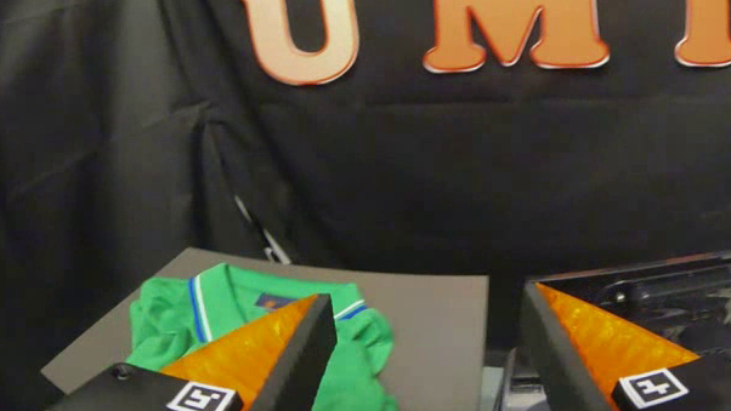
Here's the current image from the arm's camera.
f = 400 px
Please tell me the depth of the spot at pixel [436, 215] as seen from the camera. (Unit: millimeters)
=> 999 millimeters.
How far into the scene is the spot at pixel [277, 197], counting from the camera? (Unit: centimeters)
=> 120.4 centimeters.
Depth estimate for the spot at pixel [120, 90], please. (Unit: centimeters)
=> 84.2 centimeters.
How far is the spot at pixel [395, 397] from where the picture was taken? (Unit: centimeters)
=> 27.0 centimeters.
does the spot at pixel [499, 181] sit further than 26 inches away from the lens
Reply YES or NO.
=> YES.
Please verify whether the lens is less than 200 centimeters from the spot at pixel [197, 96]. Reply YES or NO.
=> YES.
